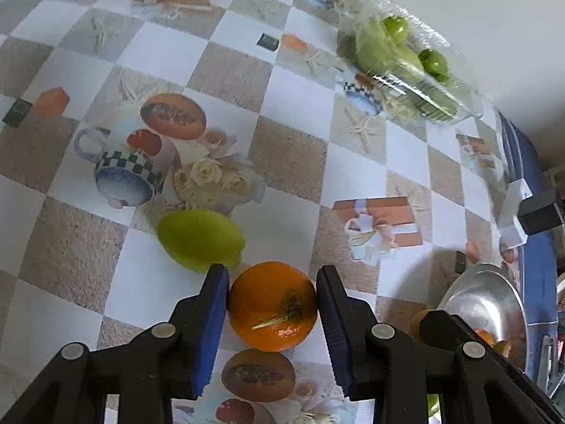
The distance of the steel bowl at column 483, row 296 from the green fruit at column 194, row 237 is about 31.6 centimetres.
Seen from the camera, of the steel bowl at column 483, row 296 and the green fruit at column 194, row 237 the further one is the steel bowl.
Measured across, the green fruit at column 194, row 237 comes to 5.1 centimetres.
